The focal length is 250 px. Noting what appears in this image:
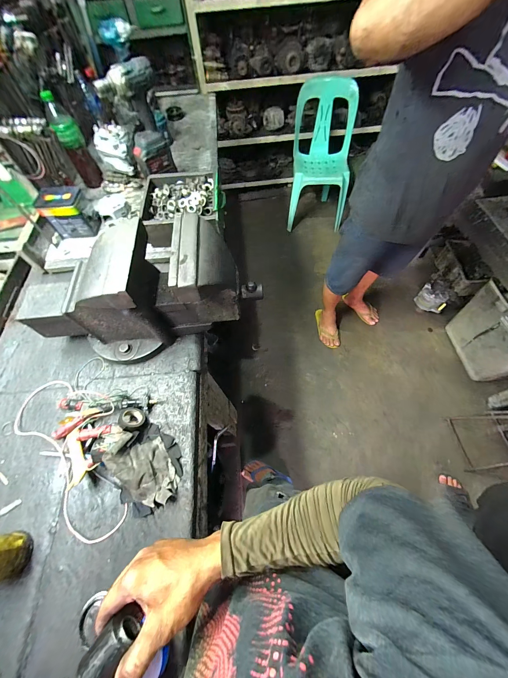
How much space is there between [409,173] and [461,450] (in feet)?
4.601

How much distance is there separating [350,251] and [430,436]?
1118 mm

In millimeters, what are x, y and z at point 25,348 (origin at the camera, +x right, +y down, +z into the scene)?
(-656, 27, 717)

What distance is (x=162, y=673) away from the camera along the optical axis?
40.4 cm

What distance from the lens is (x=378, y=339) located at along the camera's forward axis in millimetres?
1693

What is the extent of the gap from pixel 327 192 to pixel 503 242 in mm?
1471

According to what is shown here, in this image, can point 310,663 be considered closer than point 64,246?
Yes

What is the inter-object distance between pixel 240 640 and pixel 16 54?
55.52 inches

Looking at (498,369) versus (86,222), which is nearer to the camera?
(86,222)

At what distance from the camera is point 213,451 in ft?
3.126

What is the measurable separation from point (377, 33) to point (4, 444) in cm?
114.8

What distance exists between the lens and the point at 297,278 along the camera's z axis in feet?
6.433

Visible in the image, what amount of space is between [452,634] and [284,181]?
2747 mm

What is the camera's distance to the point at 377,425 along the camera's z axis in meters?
1.410

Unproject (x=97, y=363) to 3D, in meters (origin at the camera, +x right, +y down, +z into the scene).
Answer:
(-0.429, 0.067, 0.686)

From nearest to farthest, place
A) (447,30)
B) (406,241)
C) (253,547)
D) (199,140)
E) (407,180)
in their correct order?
1. (253,547)
2. (447,30)
3. (407,180)
4. (406,241)
5. (199,140)

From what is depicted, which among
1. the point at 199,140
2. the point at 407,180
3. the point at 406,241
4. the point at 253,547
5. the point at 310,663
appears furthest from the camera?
the point at 199,140

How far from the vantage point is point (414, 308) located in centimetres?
178.9

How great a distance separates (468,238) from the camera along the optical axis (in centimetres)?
148.1

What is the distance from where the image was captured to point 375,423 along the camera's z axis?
1.413 meters

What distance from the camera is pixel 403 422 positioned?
4.696 ft

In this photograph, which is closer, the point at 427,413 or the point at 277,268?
the point at 427,413

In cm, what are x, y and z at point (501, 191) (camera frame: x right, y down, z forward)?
(142.4, -85.2, 143.7)
